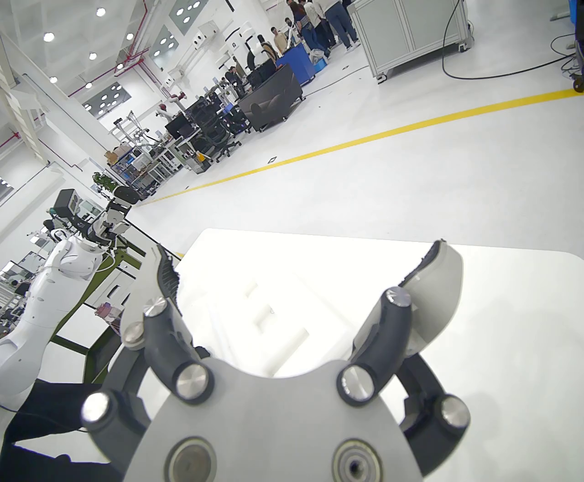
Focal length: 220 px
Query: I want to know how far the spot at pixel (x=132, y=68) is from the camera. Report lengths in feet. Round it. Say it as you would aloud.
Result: Twenty feet.
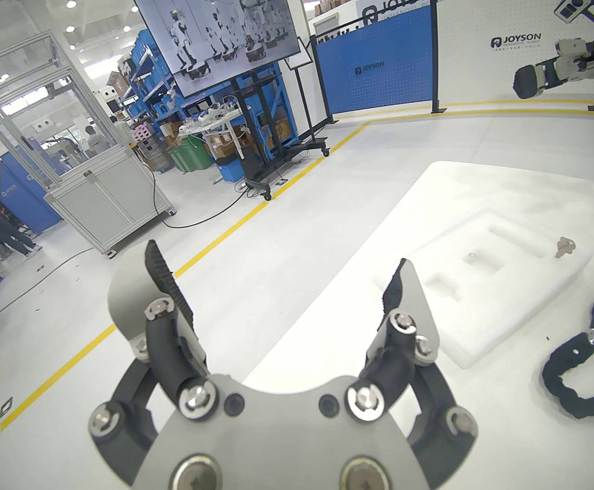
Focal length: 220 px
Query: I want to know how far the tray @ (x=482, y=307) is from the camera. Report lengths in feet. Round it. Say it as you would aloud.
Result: One foot.
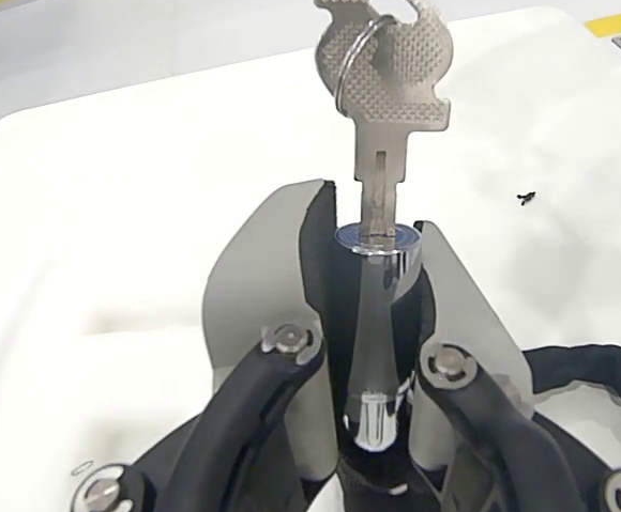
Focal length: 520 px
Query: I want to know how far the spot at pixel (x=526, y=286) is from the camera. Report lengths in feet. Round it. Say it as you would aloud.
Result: One foot.
